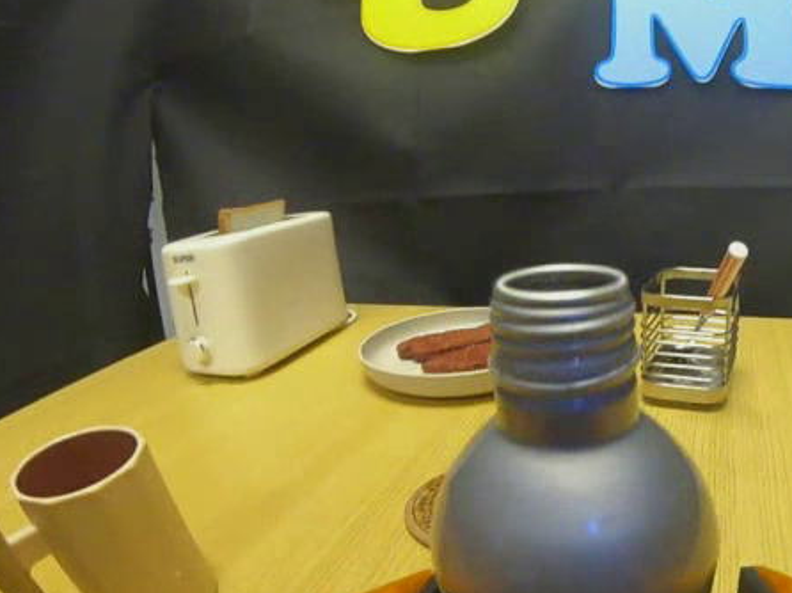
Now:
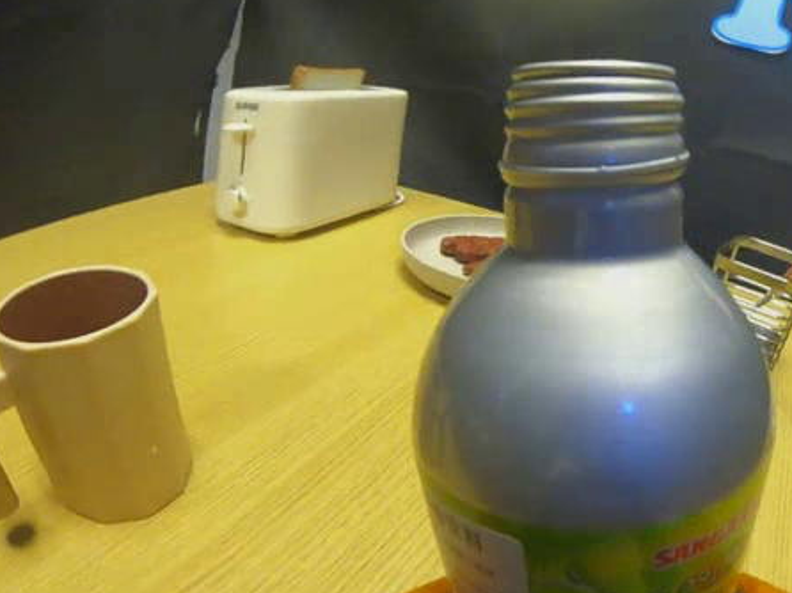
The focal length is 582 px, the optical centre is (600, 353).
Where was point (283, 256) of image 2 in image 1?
[255, 392]
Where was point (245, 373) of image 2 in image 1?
[247, 496]
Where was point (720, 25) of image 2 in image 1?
[601, 72]
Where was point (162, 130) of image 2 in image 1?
[111, 286]
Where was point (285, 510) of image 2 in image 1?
out of view
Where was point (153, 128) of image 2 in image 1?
[102, 286]
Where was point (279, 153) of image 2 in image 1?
[227, 299]
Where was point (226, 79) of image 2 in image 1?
[159, 231]
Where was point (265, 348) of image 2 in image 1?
[259, 471]
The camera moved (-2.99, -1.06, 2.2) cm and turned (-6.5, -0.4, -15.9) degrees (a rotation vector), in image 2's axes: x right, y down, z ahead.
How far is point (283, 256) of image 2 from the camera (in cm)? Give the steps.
In image 1: (255, 392)
Lens distortion: too large to triangulate
Estimated depth ≈ 49.2 cm
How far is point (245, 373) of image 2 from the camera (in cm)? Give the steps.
In image 1: (247, 496)
Lens distortion: too large to triangulate
Estimated depth ≈ 32.0 cm
